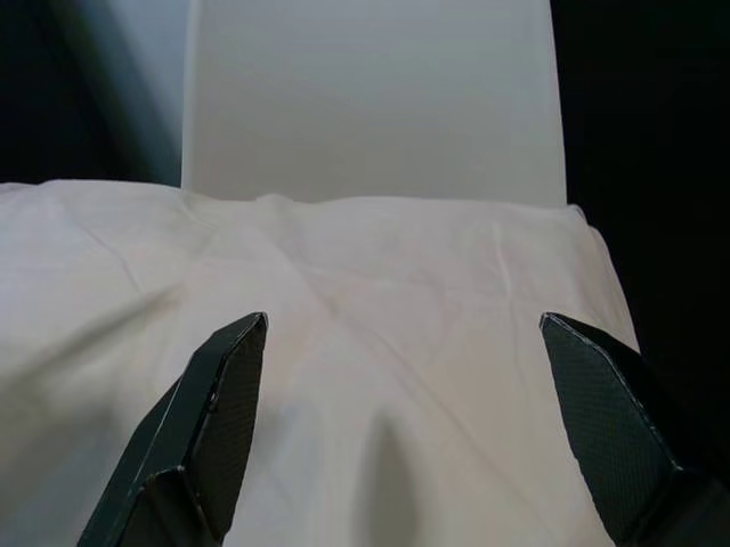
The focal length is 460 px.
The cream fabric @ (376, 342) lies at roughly 19.7 centimeters from the camera.
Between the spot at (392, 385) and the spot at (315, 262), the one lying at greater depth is the spot at (315, 262).
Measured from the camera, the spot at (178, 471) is 6.5 centimeters away.
